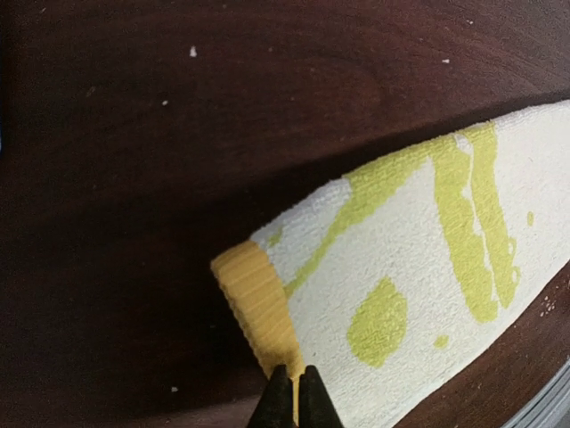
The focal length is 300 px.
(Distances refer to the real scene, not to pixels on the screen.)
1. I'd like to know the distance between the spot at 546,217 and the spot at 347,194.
~16.0 cm.
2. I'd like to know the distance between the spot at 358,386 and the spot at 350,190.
~8.3 cm.
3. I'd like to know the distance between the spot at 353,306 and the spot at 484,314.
~9.1 cm.
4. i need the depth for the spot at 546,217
~15.0 cm.
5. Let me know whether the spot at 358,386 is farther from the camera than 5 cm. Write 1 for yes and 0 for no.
1
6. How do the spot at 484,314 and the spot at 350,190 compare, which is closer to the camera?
The spot at 350,190.
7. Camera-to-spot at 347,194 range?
~9.6 cm.
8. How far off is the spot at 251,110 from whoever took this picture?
~10.0 cm.
